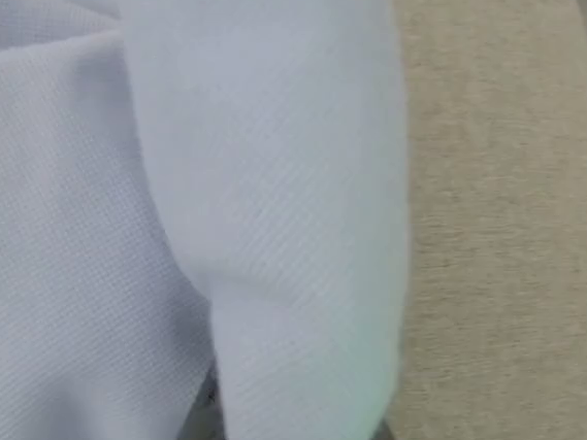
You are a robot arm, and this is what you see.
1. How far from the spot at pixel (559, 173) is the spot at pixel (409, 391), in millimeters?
101 mm
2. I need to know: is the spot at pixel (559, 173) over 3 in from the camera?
Yep
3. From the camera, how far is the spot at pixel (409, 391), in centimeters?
16 cm
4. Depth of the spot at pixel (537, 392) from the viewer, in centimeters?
16 cm
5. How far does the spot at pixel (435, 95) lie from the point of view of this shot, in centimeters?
19 cm
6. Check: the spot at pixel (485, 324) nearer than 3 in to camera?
Nope
